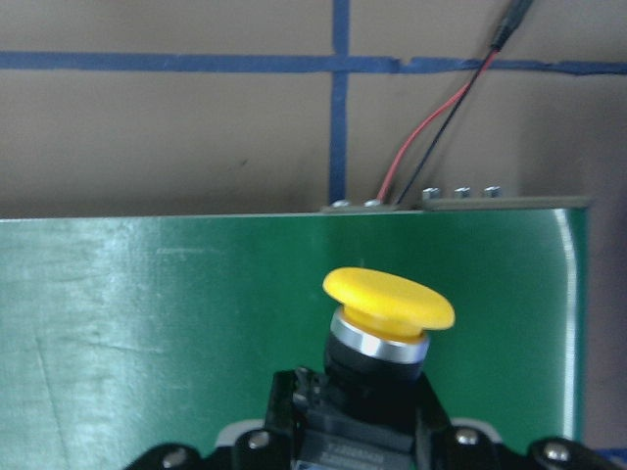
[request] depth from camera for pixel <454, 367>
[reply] 23.4 cm
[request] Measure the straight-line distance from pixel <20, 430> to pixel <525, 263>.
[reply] 26.6 cm
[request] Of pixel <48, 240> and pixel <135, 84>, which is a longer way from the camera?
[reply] pixel <135, 84>
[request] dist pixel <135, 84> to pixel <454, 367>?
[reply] 25.2 cm
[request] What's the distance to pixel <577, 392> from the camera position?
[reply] 23.9 cm
